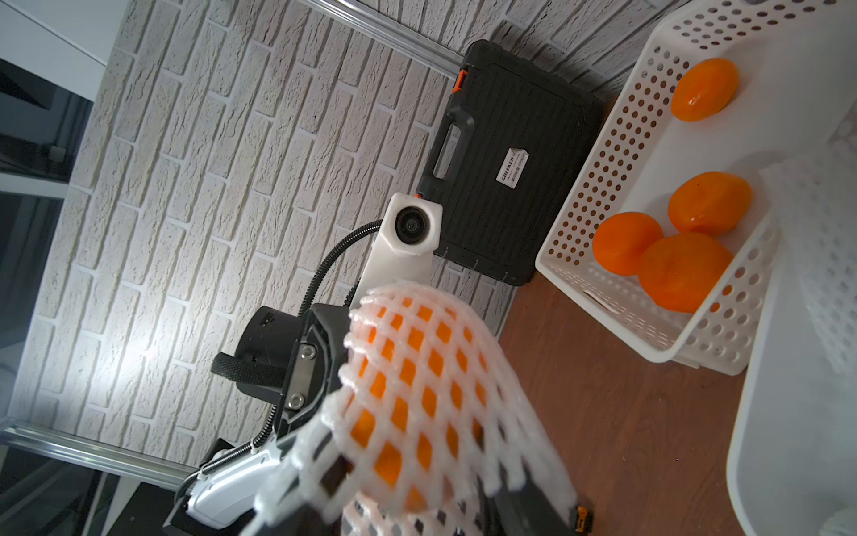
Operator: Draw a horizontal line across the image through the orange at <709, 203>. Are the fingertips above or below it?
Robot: below
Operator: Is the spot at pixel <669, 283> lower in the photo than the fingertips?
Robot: no
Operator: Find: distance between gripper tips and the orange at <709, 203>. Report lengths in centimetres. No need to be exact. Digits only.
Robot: 35
